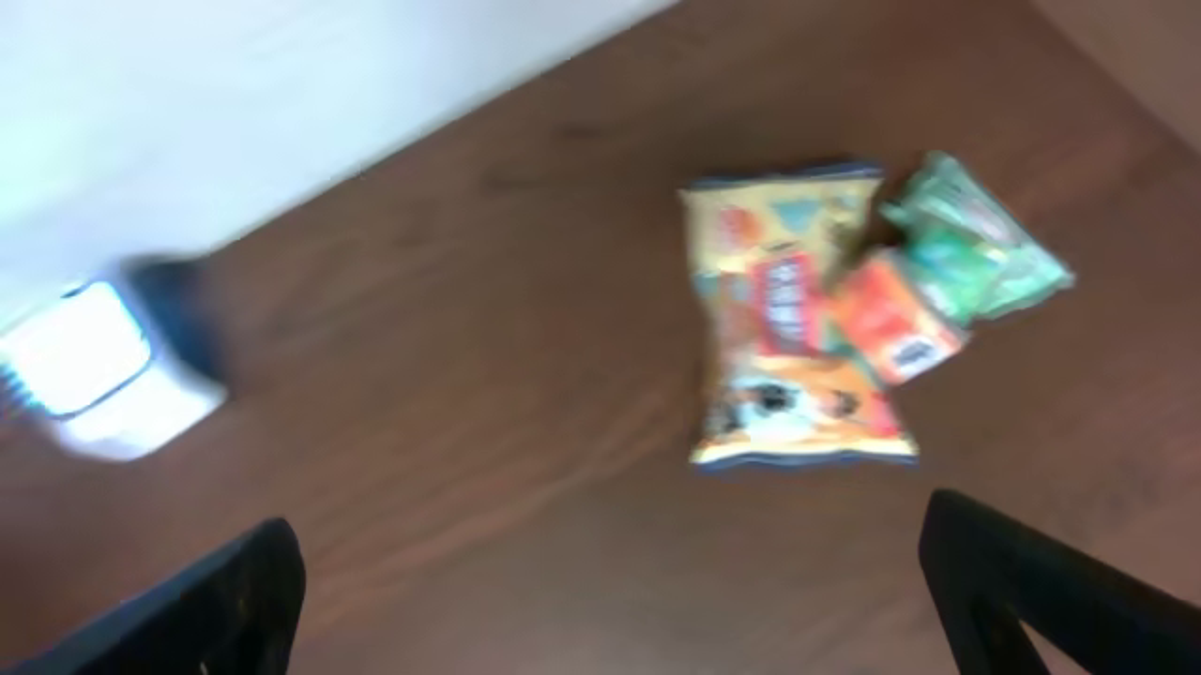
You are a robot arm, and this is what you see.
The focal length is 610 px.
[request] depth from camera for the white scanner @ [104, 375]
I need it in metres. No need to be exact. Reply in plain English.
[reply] Relative to the camera, the white scanner @ [104, 375] sits at a depth of 0.46 m.
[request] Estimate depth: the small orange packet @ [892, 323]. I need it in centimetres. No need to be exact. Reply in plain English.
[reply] Relative to the camera, the small orange packet @ [892, 323] sits at a depth of 37 cm.
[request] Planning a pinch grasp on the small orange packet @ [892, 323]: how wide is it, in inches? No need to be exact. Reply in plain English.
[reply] The real width of the small orange packet @ [892, 323] is roughly 2 in.
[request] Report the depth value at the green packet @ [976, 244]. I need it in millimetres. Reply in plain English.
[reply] The estimated depth of the green packet @ [976, 244] from the camera is 394 mm.
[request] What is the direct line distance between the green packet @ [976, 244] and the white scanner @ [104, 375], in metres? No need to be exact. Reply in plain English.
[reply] The distance separating the green packet @ [976, 244] and the white scanner @ [104, 375] is roughly 0.63 m.
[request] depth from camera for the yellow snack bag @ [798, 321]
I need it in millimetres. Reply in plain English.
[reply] The camera is separated from the yellow snack bag @ [798, 321] by 416 mm.
